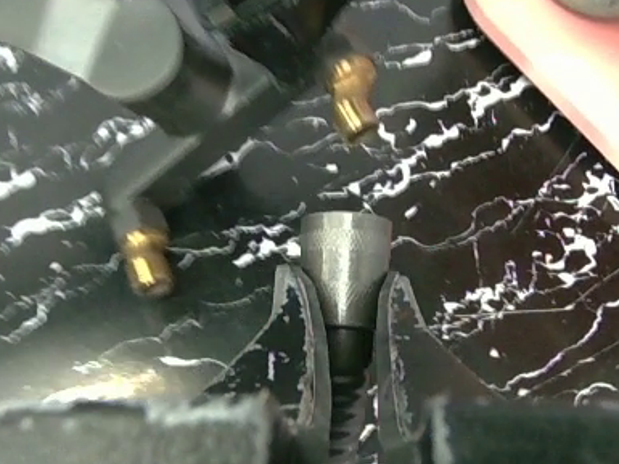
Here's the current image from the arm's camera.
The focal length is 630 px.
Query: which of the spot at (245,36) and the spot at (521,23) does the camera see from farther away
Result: the spot at (521,23)
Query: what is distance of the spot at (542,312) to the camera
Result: 14.9 in
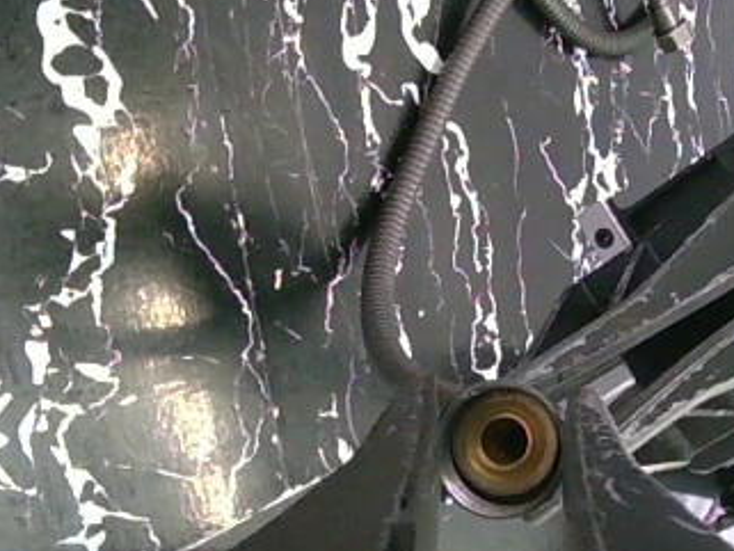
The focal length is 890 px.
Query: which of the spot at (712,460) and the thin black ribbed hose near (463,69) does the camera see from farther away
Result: the thin black ribbed hose near (463,69)
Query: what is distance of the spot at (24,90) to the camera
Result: 12.0 in
